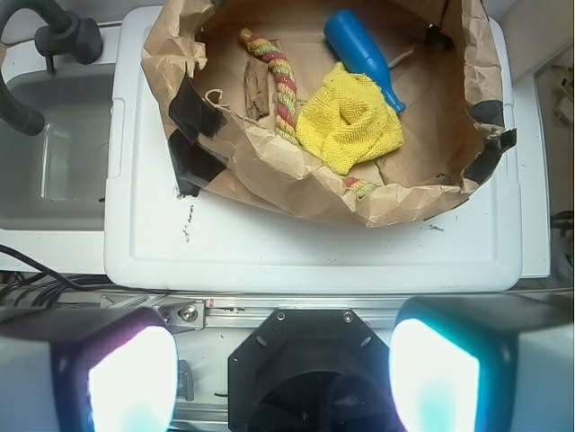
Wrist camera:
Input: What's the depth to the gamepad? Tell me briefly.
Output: I'd need a view that shows the gamepad, and this one doesn't.
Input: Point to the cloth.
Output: (349, 119)
